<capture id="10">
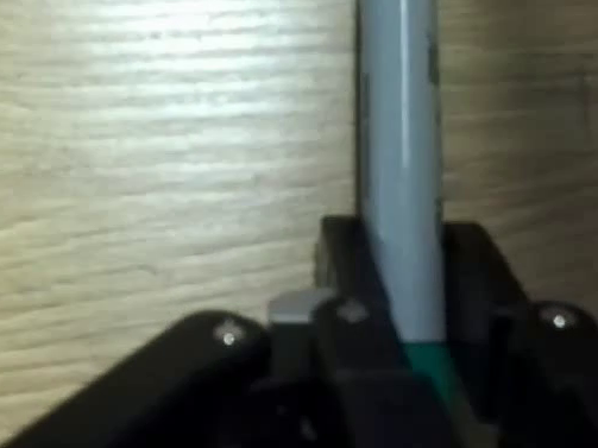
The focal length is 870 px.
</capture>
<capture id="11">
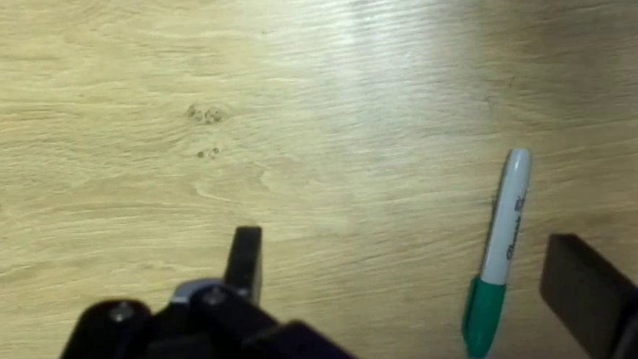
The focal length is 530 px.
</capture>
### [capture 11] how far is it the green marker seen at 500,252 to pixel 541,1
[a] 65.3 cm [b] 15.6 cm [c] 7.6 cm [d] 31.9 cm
b

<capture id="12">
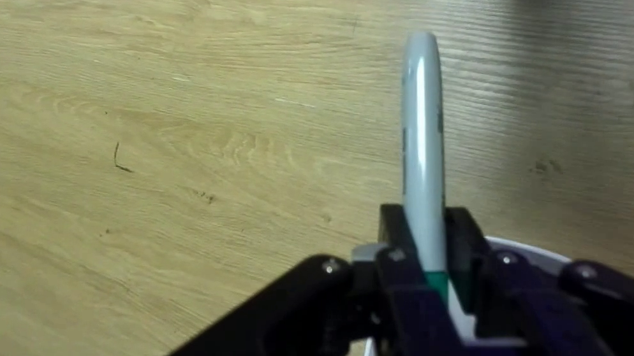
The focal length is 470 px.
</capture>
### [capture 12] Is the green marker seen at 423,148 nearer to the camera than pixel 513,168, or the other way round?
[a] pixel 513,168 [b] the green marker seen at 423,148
b

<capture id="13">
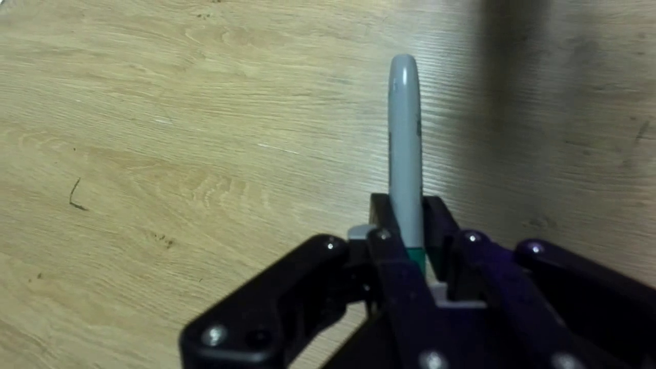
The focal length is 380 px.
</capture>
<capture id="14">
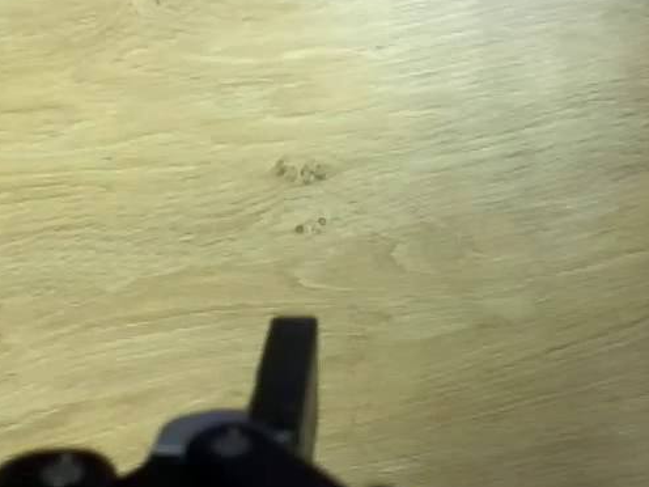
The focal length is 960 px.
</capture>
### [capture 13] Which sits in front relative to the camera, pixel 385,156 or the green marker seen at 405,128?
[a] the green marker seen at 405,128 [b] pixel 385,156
a

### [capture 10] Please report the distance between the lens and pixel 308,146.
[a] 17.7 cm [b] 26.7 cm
a

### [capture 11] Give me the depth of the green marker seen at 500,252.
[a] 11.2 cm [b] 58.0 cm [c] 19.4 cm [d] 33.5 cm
d

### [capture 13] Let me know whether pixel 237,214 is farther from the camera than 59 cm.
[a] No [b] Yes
a

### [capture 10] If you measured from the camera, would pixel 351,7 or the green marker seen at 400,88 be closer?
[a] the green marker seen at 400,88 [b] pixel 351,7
a

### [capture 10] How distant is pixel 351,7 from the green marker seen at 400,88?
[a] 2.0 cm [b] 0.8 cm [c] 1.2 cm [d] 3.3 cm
d

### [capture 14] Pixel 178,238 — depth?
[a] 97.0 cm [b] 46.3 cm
b

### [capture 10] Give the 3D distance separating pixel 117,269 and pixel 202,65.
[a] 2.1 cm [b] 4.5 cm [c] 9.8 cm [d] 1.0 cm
b

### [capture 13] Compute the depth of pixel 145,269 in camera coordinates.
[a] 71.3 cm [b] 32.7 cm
b

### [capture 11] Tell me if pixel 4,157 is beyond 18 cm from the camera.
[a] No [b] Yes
b

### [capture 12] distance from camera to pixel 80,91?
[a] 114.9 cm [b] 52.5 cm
b

